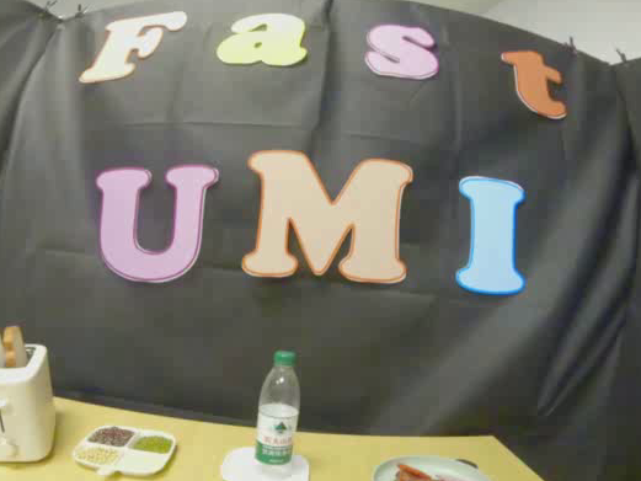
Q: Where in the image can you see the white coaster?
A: (258,477)
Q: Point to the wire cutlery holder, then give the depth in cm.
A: No wire cutlery holder in view
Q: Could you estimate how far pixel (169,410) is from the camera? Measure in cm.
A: 78.3 centimeters
